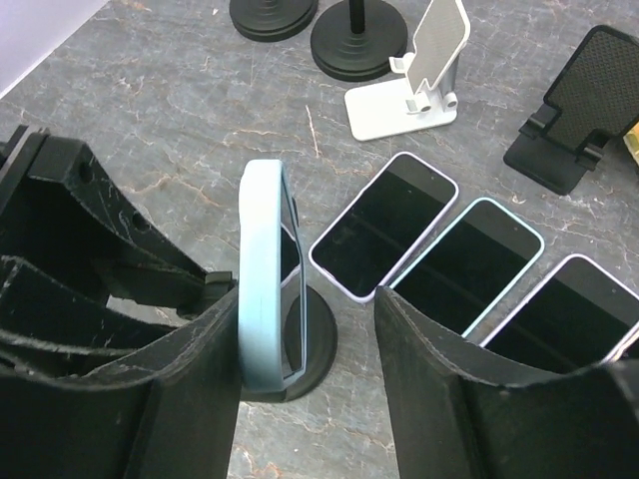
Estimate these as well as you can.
Which vertical edge of the picture, left or right, is nearest to the black folding stand near (589,109)?
Right.

Does dragging the black folding stand near (589,109) rightward take it away from the middle of the image?
Yes.

